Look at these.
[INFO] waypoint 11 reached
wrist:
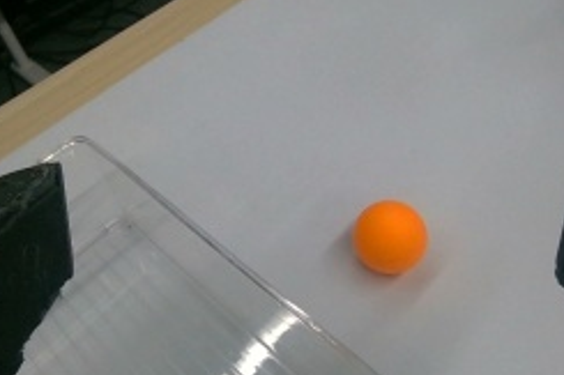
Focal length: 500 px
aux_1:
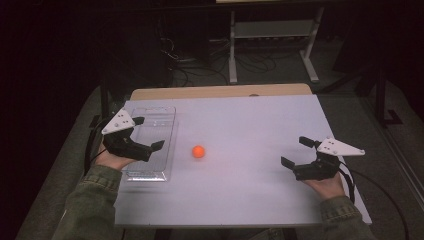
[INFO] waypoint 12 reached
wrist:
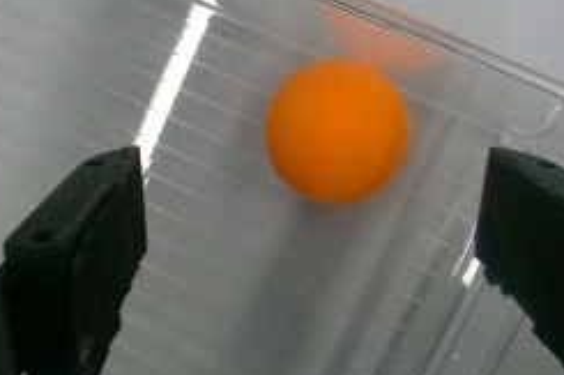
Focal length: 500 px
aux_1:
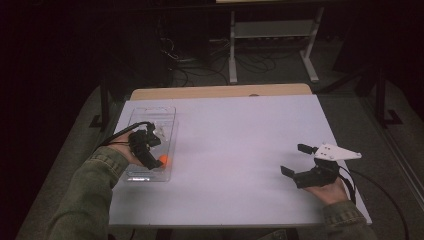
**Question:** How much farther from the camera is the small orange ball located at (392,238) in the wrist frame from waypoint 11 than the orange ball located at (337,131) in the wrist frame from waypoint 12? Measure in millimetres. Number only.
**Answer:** 139

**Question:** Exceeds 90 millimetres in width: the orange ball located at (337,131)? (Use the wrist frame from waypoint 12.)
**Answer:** no

